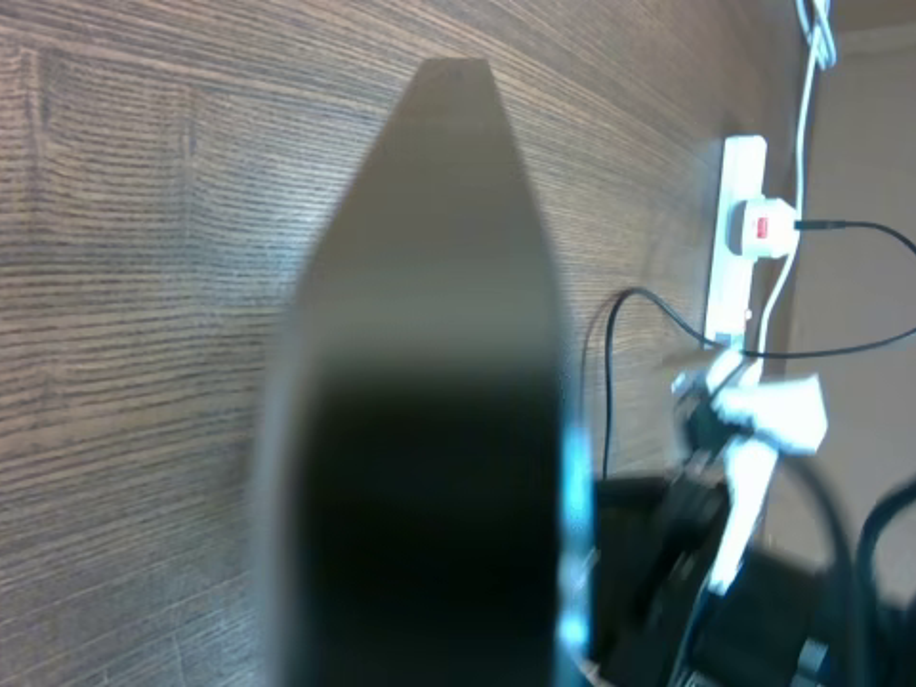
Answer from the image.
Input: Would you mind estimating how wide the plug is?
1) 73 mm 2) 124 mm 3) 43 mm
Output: 3)
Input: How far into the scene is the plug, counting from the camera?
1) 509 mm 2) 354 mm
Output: 1)
